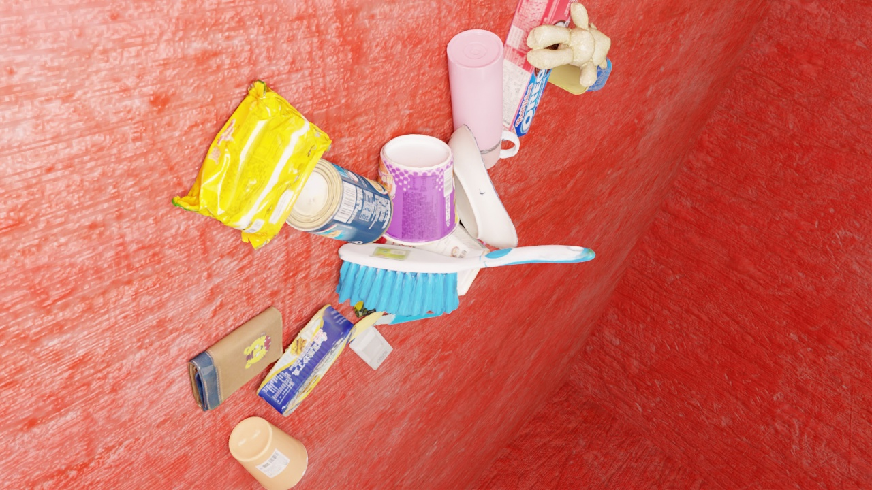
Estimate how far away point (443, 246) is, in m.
0.793
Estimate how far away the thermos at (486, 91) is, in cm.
79.3
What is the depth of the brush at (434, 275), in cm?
75.8
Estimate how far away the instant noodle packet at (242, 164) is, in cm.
55.4
